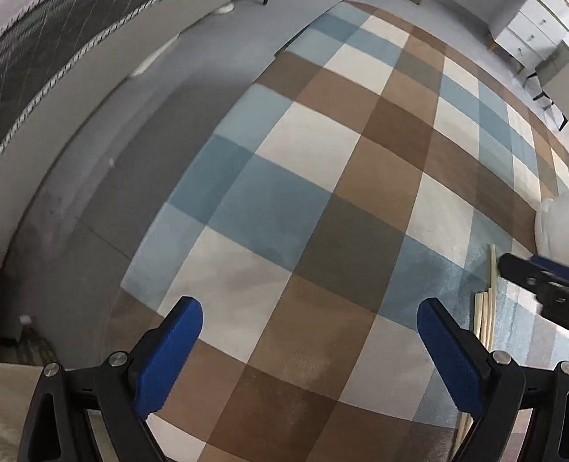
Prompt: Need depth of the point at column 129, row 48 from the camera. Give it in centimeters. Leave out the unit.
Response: 42

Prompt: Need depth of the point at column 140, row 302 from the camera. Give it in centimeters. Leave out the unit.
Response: 15

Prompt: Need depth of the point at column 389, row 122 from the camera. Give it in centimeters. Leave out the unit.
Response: 22

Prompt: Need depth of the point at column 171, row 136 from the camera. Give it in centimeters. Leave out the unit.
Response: 56

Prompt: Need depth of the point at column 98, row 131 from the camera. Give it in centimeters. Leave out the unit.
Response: 54

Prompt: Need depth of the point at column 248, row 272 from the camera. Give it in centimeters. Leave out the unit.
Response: 16

